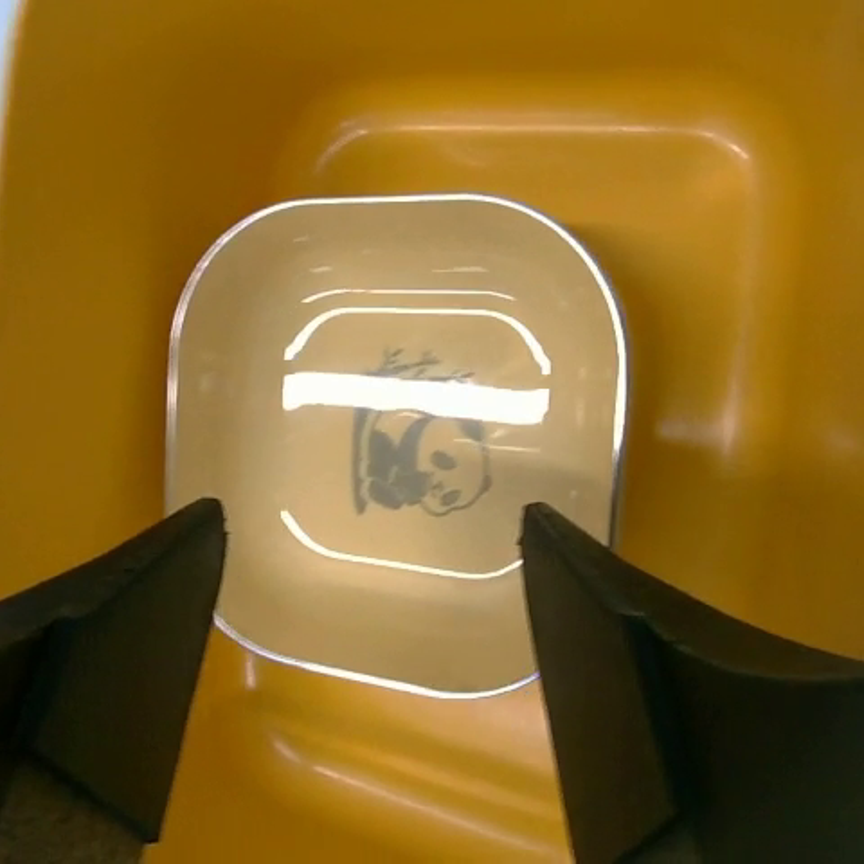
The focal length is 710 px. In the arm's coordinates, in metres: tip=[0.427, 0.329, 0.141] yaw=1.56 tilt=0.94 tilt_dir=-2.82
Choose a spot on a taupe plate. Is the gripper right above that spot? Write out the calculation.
Taupe plate: pixel (400, 368)
Going straight down, the gripper lands at: (487, 486)
Error right in the picture ≈ -0.028 m
Error up in the picture ≈ 0.038 m
Picture right, in the arm's axes = (cos(yaw), sin(yaw)) = (cos(1.56), sin(1.56)) = (0.011, 1.000)
Picture up, in the arm's axes = (-sin(yaw), cos(yaw)) = (-1.000, 0.011)
Move = error right × picture right + error up × picture up = -0.028 × (0.011, 1.000) + 0.038 × (-1.000, 0.011) = (-0.038, -0.028) m
New position = tip + move = (0.427, 0.329) + (-0.038, -0.028) = (0.389, 0.301) m
Length of the move = √((-0.038)² + (-0.028)²) = 0.047 m
Lined up (within 0.02 m)? 0.047 ≥ 0.02, so no
